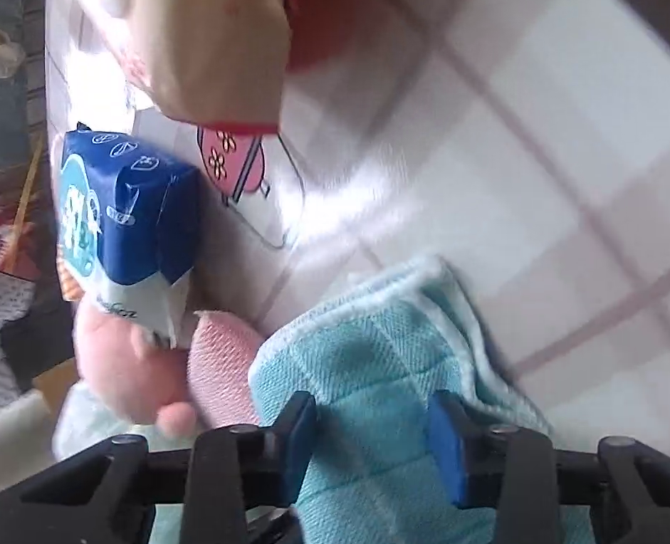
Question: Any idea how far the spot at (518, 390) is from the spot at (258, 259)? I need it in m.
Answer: 0.119 m

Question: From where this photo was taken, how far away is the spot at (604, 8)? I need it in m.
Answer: 0.084 m

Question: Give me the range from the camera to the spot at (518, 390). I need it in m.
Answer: 0.140 m

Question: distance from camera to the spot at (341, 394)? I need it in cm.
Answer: 12.9 cm

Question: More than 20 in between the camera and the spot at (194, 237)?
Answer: no

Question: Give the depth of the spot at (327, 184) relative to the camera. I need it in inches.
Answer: 6.5 in

